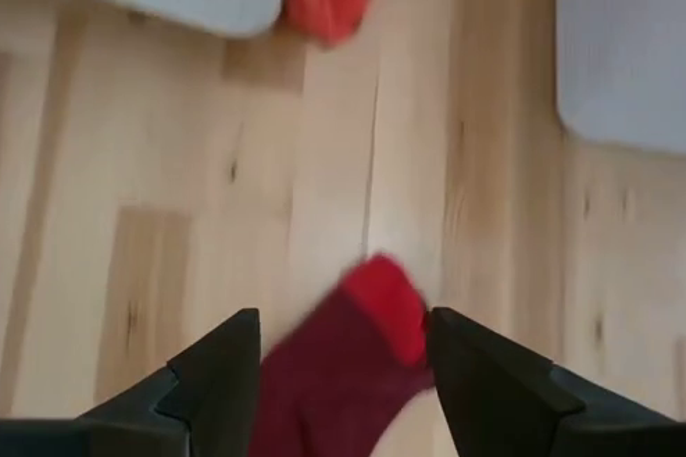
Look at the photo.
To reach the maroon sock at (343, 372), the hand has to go right.
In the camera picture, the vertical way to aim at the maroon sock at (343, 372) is down.
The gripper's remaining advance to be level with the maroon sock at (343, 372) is 10 centimeters.
